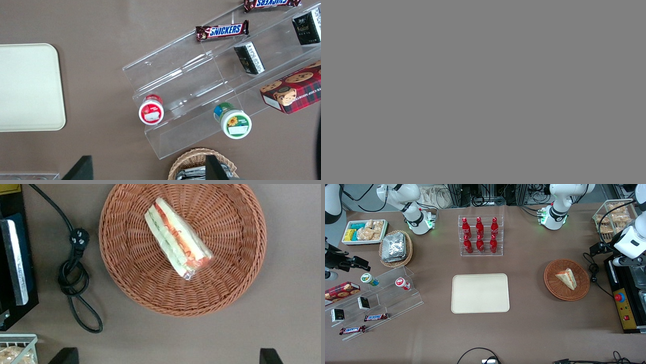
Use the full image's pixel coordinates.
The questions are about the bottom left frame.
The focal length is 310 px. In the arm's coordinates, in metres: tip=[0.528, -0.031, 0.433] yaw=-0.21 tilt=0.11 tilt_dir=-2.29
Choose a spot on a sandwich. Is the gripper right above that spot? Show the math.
Sandwich: pixel (177, 239)
Going straight down, the gripper lands at: (199, 223)
Error right in the picture: about -0.032 m
Error up in the picture: about -0.012 m
Picture right, in the arm's axes = (cos(yaw), sin(yaw)) = (cos(-0.21), sin(-0.21)) = (0.978, -0.208)
Picture up, in the arm's axes = (-sin(yaw), cos(yaw)) = (0.208, 0.978)
Move = error right * picture right + error up * picture up = -0.032 * (0.978, -0.208) + (-0.012) * (0.208, 0.978) = (-0.034, -0.005) m
Goal = tip + move = (0.528, -0.031) + (-0.034, -0.005) = (0.494, -0.036) m
Length of the move = sqrt((-0.034)^2 + (-0.005)^2) = 0.034 m
Lined up (within 0.02 m)? 0.034 >= 0.02, so no
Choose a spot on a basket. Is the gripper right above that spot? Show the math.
Basket: pixel (240, 263)
Going straight down, the gripper lands at: (199, 223)
Error right in the picture: about 0.076 m
Error up in the picture: about -0.074 m
Picture right, in the arm's axes = (cos(yaw), sin(yaw)) = (cos(-0.21), sin(-0.21)) = (0.978, -0.208)
Picture up, in the arm's axes = (-sin(yaw), cos(yaw)) = (0.208, 0.978)
Move = error right * picture right + error up * picture up = 0.076 * (0.978, -0.208) + (-0.074) * (0.208, 0.978) = (0.059, -0.088) m
Goal = tip + move = (0.528, -0.031) + (0.059, -0.088) = (0.587, -0.119) m
Length of the move = sqrt(0.059^2 + (-0.088)^2) = 0.106 m
Lined up (within 0.02 m)? 0.106 >= 0.02, so no
